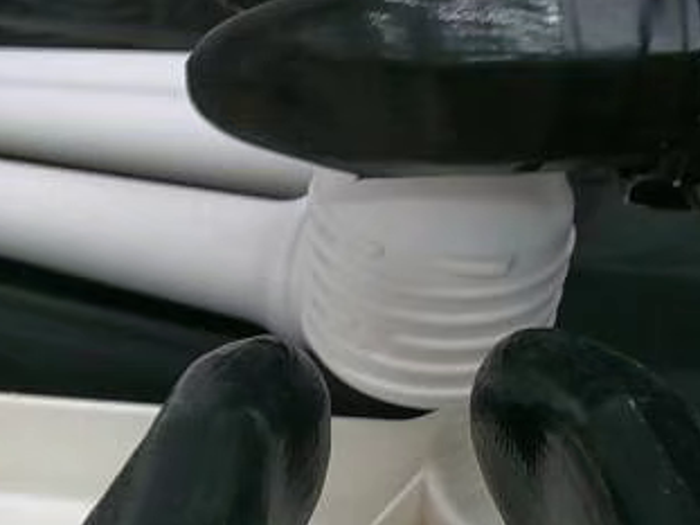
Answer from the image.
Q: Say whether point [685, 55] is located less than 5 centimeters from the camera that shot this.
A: No.
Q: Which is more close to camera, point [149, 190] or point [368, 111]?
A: point [368, 111]
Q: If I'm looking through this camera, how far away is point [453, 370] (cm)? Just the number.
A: 15.0
